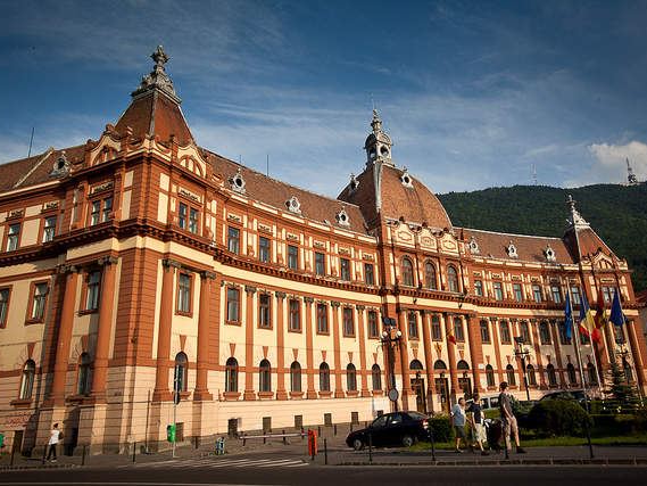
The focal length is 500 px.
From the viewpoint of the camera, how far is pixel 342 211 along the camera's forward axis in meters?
48.7

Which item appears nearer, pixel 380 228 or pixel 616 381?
pixel 616 381

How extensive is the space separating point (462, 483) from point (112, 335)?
2181 cm

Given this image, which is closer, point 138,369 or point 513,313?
point 138,369

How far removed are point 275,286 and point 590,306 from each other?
41.7 m

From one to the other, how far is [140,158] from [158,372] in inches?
506

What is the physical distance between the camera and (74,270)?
1192 inches

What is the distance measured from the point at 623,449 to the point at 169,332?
74.5ft

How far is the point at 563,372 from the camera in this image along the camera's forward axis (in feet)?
182

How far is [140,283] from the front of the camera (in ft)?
93.6

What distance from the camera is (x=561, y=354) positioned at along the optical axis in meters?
56.4

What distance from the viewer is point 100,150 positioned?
1288 inches

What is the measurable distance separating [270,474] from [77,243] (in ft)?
69.4

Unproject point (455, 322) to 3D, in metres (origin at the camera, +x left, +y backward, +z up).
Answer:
(-13.62, -50.78, -8.21)

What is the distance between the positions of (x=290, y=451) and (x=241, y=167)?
82.8ft

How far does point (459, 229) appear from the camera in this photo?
2282 inches

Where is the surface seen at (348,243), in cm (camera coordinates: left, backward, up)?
(-233, -4577, 0)

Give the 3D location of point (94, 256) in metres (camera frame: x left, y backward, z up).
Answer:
(13.59, -29.87, -0.81)

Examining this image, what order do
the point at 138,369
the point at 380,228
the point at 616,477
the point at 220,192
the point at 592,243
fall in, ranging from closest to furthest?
the point at 616,477
the point at 138,369
the point at 220,192
the point at 380,228
the point at 592,243

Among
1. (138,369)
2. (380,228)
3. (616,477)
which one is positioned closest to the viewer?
(616,477)

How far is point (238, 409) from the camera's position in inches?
1312

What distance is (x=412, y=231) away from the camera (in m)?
50.8

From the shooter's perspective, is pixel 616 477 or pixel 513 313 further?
pixel 513 313
